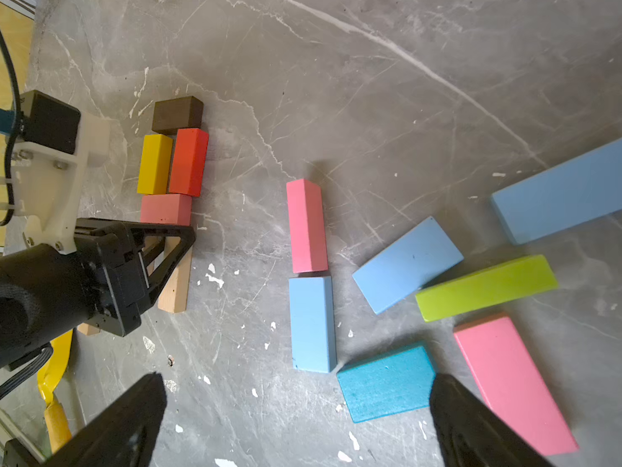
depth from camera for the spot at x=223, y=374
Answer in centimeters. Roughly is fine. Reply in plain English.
Measured from the camera, the spot at x=223, y=374 is 25 centimetres away.

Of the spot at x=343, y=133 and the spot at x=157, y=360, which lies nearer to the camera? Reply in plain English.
Depth-wise, of the spot at x=343, y=133 and the spot at x=157, y=360, the nearer is the spot at x=343, y=133.

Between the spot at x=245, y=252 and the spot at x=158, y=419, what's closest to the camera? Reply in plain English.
Comparing the spot at x=245, y=252 with the spot at x=158, y=419, the nearer to the camera is the spot at x=158, y=419.

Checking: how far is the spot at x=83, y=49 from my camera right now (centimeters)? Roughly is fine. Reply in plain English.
In camera coordinates, the spot at x=83, y=49 has a depth of 40 centimetres.

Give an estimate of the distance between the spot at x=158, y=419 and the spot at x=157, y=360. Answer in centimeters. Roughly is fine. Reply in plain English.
A string stretched from the spot at x=158, y=419 to the spot at x=157, y=360 would measure 23 centimetres.

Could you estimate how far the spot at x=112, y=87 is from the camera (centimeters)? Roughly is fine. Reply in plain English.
The range from the camera to the spot at x=112, y=87 is 36 centimetres.

